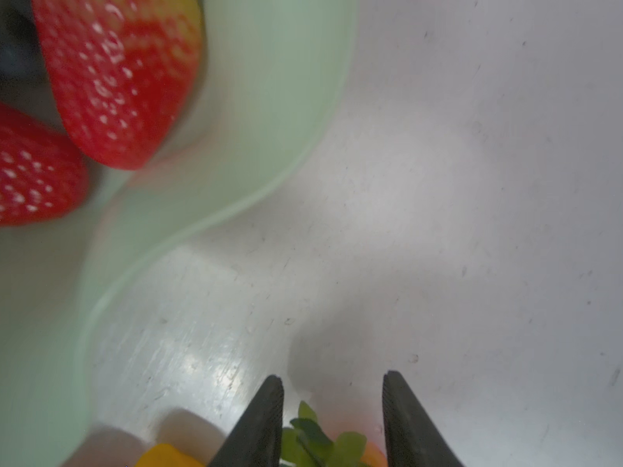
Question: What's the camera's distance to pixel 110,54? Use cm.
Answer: 7.0

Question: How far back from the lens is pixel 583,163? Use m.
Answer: 0.122

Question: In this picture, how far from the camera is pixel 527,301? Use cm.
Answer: 11.9

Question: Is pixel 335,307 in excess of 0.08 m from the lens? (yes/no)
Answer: yes

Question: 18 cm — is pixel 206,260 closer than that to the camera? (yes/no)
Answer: yes

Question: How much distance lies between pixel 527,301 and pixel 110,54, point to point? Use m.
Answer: 0.175

